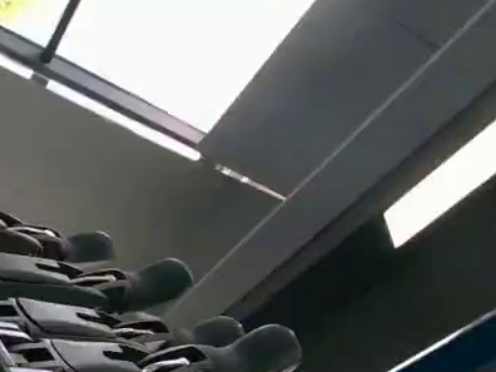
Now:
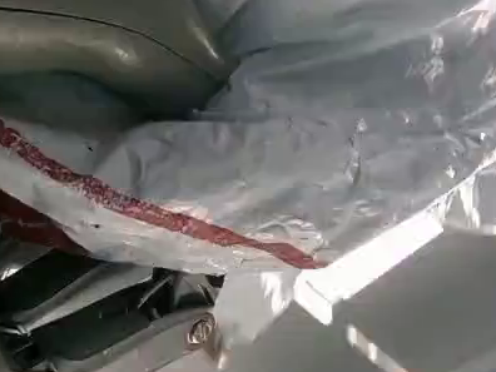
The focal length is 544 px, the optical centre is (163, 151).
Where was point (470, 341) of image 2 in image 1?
[323, 130]
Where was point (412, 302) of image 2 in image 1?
[272, 111]
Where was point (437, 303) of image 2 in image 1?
[292, 106]
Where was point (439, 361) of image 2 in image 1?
[301, 155]
